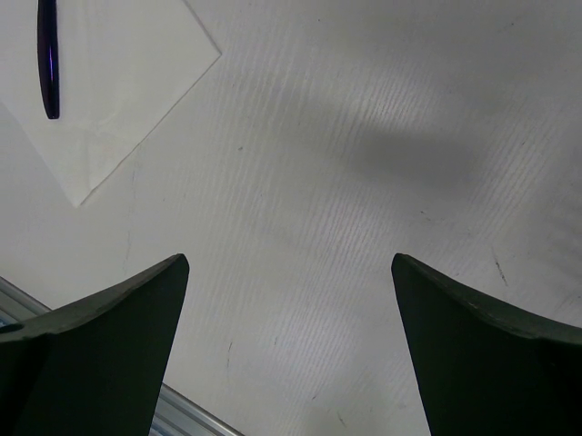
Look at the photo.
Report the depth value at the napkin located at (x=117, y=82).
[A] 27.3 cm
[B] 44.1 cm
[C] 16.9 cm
A
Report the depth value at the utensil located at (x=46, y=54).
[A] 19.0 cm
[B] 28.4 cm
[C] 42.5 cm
B
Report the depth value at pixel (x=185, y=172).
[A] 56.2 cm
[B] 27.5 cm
B
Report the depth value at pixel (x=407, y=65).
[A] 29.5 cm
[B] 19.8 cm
B
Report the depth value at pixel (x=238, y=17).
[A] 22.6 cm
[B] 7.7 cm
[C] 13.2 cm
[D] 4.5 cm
A
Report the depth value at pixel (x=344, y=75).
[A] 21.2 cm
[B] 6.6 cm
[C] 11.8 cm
A
